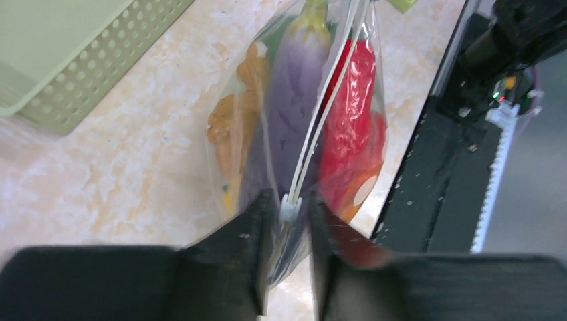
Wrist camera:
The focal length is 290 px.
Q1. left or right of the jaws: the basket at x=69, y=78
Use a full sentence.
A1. Measured against the claw, the basket at x=69, y=78 lies left.

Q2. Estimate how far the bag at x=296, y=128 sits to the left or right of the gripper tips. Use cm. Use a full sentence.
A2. The side-to-side move that centers the gripper on the bag at x=296, y=128 is 0.4 centimeters right.

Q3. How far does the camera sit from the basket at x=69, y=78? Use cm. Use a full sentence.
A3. The camera is separated from the basket at x=69, y=78 by 27.1 centimeters.

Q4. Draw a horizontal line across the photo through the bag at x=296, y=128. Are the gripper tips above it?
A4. No.

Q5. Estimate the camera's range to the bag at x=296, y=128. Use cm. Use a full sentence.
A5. From the lens, the bag at x=296, y=128 is about 14.7 centimeters away.

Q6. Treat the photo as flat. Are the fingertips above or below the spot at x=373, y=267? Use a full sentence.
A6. The fingertips appear above the spot at x=373, y=267 in the photo.

